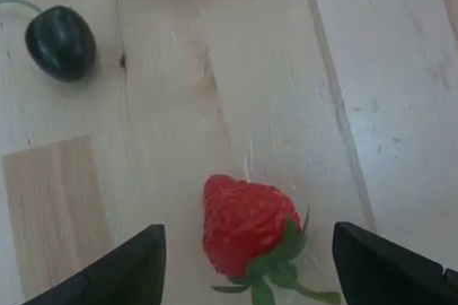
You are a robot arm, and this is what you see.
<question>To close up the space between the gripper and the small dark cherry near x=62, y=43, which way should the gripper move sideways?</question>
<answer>left</answer>
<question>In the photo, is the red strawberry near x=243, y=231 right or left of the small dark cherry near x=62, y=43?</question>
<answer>right</answer>
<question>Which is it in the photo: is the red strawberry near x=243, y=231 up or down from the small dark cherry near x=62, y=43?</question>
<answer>down</answer>
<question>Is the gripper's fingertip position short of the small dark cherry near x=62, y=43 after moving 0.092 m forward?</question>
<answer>no</answer>
